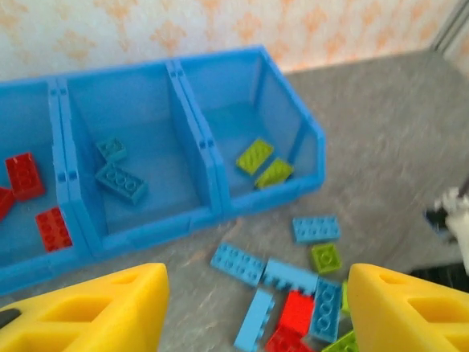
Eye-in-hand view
Q1. After rotating this photo by 180 degrees, is the red studded plastic brick located at column 27, row 186 to the left or right of the light blue brick located at column 250, row 333?
A1. Right

Q2. To drag a selection box from the center of the light blue brick located at column 250, row 333 to the center of the lime brick located at column 259, row 151 in top-origin pixel coordinates, would the y displacement be positive or negative?
A2. Negative

Q3. Reading the photo row by row from the top, which of the light blue brick located at column 250, row 333 or the red studded plastic brick located at column 27, row 186 would you reach first?
A3. The red studded plastic brick

Q4. To stretch a string straight from the camera to one object, which needs the longer string, the lime brick located at column 259, row 151 or the light blue brick located at column 250, row 333?
A4. The lime brick

Q5. Sorting items by how far they are from the camera, closest first, does the light blue brick located at column 250, row 333 come after the lime brick located at column 259, row 151?
A5. No

Q6. Which way would a fan aimed from the lime brick located at column 259, row 151 at the red studded plastic brick located at column 27, row 186 push the air, right or left as seen by the camera?
A6. Left

